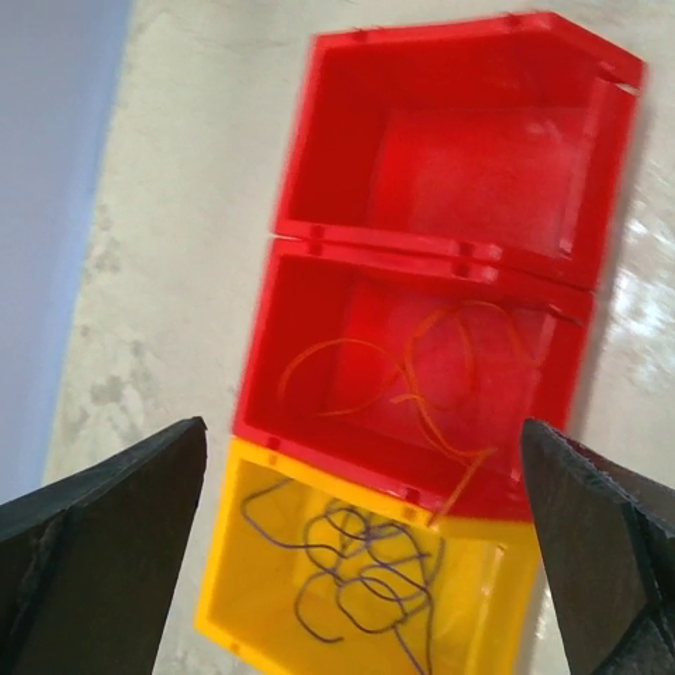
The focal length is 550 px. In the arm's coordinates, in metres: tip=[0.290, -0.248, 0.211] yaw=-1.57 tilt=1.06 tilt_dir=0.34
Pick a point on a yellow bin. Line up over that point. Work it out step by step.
Yellow bin: pixel (415, 598)
Going straight down, the gripper lands at: (546, 420)
Offset right in the image: about -0.084 m
Offset up in the image: about -0.111 m
Image right, in the arm's axes = (cos(yaw), sin(yaw)) = (cos(-1.57), sin(-1.57)) = (0.001, -1.000)
Image up, in the arm's axes = (-sin(yaw), cos(yaw)) = (1.000, 0.001)
Move = offset right * image right + offset up * image up = -0.084 * (0.001, -1.000) + (-0.111) * (1.000, 0.001) = (-0.111, 0.084) m
Target = tip + move = (0.290, -0.248) + (-0.111, 0.084) = (0.179, -0.164) m
Length of the move = sqrt((-0.111)^2 + 0.084^2) = 0.139 m
Already lined up (within 0.02 m)? 0.139 >= 0.02, so no
